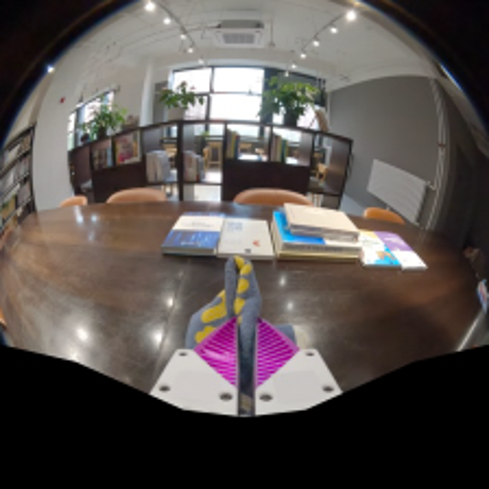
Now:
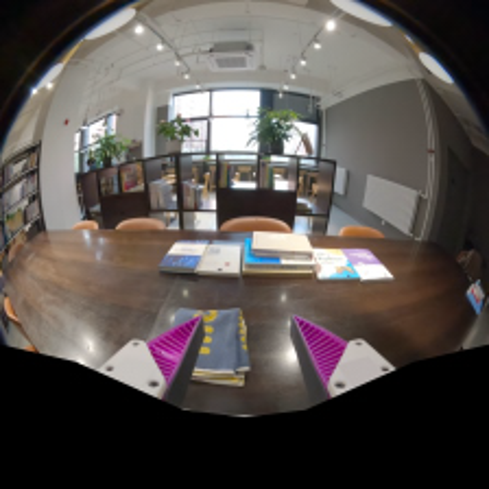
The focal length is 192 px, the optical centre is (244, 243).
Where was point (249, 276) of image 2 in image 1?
[284, 259]
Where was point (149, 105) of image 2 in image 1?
[147, 81]
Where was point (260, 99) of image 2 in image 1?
[264, 77]
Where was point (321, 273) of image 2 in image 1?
[366, 259]
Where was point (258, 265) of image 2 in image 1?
[298, 245]
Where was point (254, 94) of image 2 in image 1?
[258, 73]
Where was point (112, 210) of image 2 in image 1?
[104, 184]
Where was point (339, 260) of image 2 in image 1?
[376, 244]
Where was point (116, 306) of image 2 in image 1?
[103, 307]
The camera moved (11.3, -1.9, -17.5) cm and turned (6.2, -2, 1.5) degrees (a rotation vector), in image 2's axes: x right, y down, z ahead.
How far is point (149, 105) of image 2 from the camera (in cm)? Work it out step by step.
Same point in image 1: (147, 81)
Lens distortion: too large to triangulate
Depth by eye ~ 416.9 cm
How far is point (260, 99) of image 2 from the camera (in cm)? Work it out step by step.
Same point in image 1: (264, 77)
Lens distortion: too large to triangulate
Depth by eye ~ 455.0 cm
